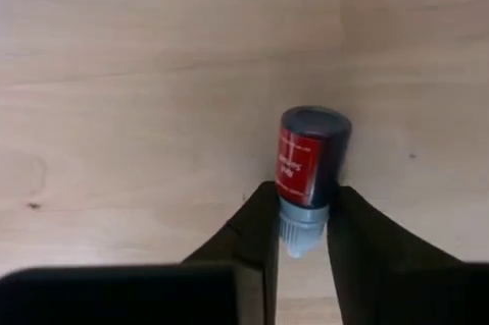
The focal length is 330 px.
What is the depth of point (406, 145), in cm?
9.2
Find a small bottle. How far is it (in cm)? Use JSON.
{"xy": [316, 129], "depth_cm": 8.1}
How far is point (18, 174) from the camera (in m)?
0.108
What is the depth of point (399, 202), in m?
0.100
